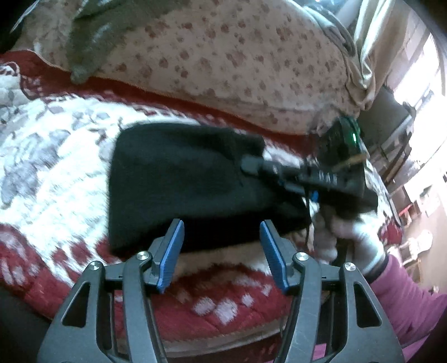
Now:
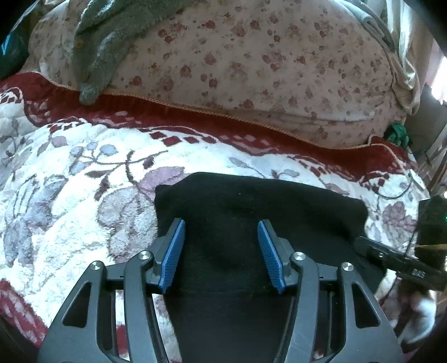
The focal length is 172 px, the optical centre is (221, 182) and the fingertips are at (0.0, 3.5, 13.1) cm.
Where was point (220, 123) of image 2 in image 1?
[186, 105]
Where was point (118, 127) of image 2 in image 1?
[108, 101]
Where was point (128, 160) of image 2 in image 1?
[119, 123]
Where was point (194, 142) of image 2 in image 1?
[167, 116]
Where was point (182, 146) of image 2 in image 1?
[159, 118]
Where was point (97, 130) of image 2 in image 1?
[91, 102]
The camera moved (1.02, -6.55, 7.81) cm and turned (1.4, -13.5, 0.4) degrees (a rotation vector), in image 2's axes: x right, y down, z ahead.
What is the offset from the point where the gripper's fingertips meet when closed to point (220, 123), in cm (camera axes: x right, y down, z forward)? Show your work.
Match in image 1: (186, 105)
Lens distortion: too large to triangulate
Depth by eye ≈ 34.4 cm
Right of the camera ≈ -0.3 cm
Down from the camera ≈ -12.3 cm
From the fingertips = (right, down, depth) − fingertips = (-0.3, -12.3, 34.4) − (0.0, 3.5, 13.1) = (-0.3, -15.8, 21.3) cm
Between the fingers? no
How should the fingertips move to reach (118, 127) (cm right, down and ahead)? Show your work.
Match in image 1: (108, 101)
Lens distortion: too large to triangulate
Depth by eye ≈ 24.7 cm
Right of the camera ≈ -17.6 cm
Down from the camera ≈ -9.4 cm
From the fingertips = (right, down, depth) − fingertips = (-17.6, -9.4, 24.7) − (0.0, 3.5, 13.1) = (-17.6, -12.9, 11.6) cm
Between the fingers? no
